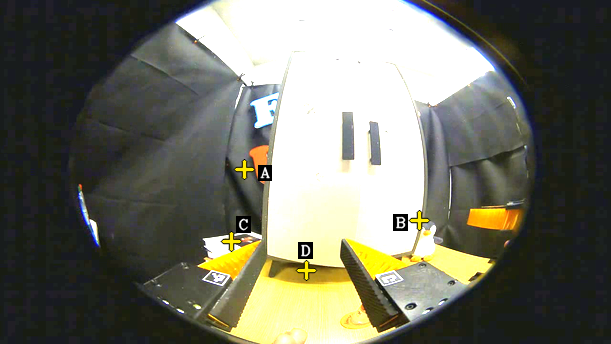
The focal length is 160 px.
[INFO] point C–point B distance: 72.8cm
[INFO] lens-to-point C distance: 55.3cm
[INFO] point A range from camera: 91.9cm
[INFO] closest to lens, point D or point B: point B
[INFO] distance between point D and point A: 74.2cm
